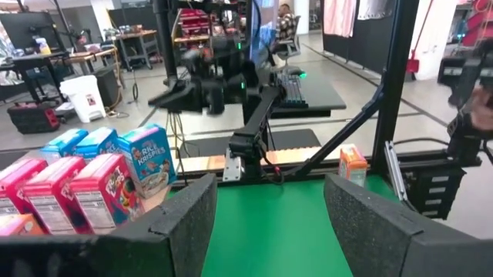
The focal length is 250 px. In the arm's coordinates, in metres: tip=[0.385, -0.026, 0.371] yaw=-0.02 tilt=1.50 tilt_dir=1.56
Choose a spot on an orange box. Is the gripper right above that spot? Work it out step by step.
Orange box: at (18, 224)
Spot straight below the gripper: below the image
Offset right in the image ≈ -0.261 m
Offset up in the image ≈ 0.107 m
Image right, in the arm's axes = (cos(yaw), sin(yaw)) = (cos(-0.02), sin(-0.02)) = (1.000, -0.020)
Image up, in the arm's axes = (-sin(yaw), cos(yaw)) = (0.020, 1.000)
Move = offset right × image right + offset up × image up = -0.261 × (1.000, -0.020) + 0.107 × (0.020, 1.000) = (-0.259, 0.112) m
Goal = tip + move = (0.385, -0.026) + (-0.259, 0.112) = (0.126, 0.086) m
Distance to move = √((-0.259)² + 0.112²) = 0.282 m
Lined up (within 0.02 m)? 0.282 ≥ 0.02, so no
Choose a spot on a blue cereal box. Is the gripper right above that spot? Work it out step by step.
Blue cereal box: at (142, 143)
Spot straight below the gripper: below the image
Offset right in the image ≈ -0.206 m
Offset up in the image ≈ 0.300 m
Image right, in the arm's axes = (cos(yaw), sin(yaw)) = (cos(-0.02), sin(-0.02)) = (1.000, -0.020)
Image up, in the arm's axes = (-sin(yaw), cos(yaw)) = (0.020, 1.000)
Move = offset right × image right + offset up × image up = -0.206 × (1.000, -0.020) + 0.300 × (0.020, 1.000) = (-0.200, 0.304) m
Goal = tip + move = (0.385, -0.026) + (-0.200, 0.304) = (0.185, 0.278) m
Distance to move = √((-0.200)² + 0.304²) = 0.364 m
Lined up (within 0.02 m)? 0.364 ≥ 0.02, so no
